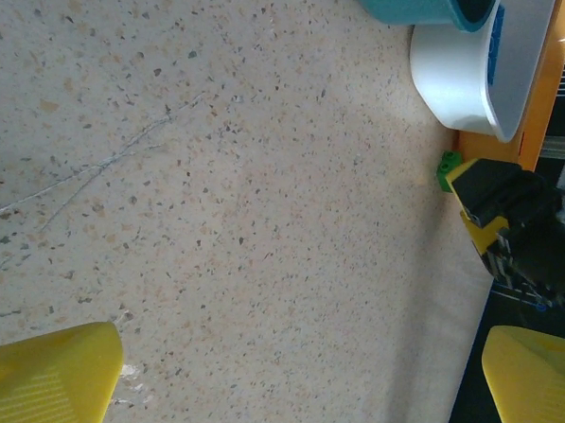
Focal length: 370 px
shift to point the jaws at the white tray at column 462, row 77: right 0.12 metres and up 0.04 metres
forward gap from the fingertips along the approach axis to the white tray at column 462, row 77: 0.22 metres
